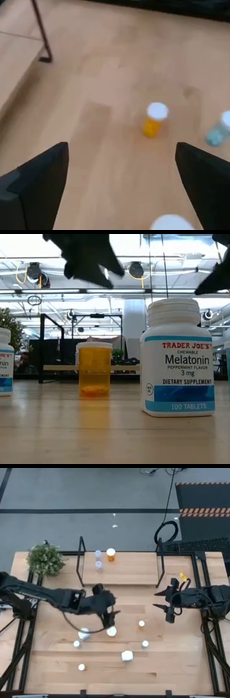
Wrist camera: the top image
the blue bottle located at (223,126) forward offset from fingertips along the tool axis = 5.8 in.
Euclidean distance to the orange bottle located at (153,120) from fingertips = 6.7 in.
the blue bottle located at (223,126) L/R of the jaws = Right.
